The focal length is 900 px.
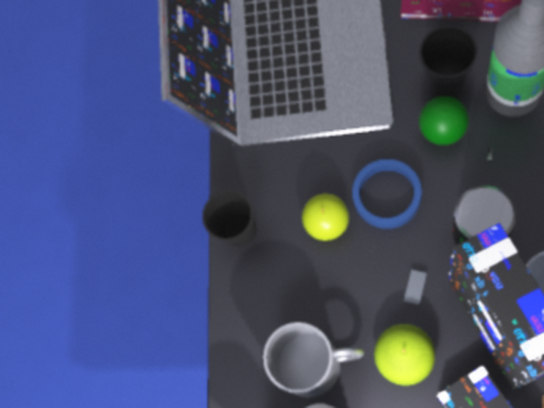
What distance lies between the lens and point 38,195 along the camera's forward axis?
83.87 inches

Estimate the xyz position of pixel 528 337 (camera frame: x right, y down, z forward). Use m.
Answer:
(0.277, 0.144, 0.975)

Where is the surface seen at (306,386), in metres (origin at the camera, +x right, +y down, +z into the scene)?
(0.046, 0.246, 1.208)

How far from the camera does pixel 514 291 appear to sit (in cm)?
99.0

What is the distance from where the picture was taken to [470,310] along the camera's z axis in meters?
1.159

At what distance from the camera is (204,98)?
1.222 meters

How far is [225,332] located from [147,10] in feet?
3.913

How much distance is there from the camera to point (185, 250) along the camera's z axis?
203.4 cm

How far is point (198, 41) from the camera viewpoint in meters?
1.235

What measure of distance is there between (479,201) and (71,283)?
1193 millimetres

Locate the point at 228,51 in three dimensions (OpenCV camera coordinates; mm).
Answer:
(-64, -226, 1323)

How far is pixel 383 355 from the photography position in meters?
1.143

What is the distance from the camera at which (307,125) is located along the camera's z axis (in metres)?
1.296

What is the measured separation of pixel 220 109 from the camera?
1262mm
